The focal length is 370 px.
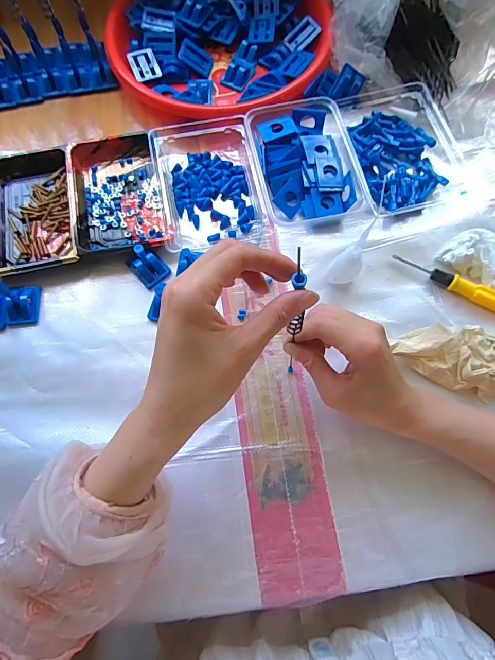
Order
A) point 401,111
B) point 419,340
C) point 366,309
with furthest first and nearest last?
point 401,111, point 366,309, point 419,340

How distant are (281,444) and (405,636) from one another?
19.2 cm

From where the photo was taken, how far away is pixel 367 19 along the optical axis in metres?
0.454

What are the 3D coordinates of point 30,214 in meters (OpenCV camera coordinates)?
(-0.263, -0.140, 0.448)

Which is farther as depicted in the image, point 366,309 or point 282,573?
point 366,309

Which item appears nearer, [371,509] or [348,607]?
[371,509]

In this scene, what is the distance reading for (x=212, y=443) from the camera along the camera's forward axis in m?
0.361

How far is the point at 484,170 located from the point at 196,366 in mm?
454

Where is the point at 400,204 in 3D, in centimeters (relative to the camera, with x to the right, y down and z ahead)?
(18.0, -14.8, 43.6)

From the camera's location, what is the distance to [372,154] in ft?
1.514

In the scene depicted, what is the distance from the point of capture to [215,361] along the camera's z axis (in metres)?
0.224

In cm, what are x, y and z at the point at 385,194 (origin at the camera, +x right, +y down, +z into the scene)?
(16.4, -16.1, 44.3)

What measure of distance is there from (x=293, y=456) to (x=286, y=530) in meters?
0.063

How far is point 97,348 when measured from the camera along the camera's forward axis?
0.397 meters

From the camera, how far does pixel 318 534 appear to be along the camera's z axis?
0.332 meters

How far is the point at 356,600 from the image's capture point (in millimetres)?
392

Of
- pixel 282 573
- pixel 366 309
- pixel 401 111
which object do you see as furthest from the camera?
pixel 401 111

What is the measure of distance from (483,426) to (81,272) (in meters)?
0.431

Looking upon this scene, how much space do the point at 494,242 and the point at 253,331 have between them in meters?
0.328

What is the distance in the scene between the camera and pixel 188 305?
0.705 ft

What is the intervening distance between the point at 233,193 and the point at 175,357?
29.3cm

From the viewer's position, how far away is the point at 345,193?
43.7 centimetres

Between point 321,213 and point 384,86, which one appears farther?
point 384,86
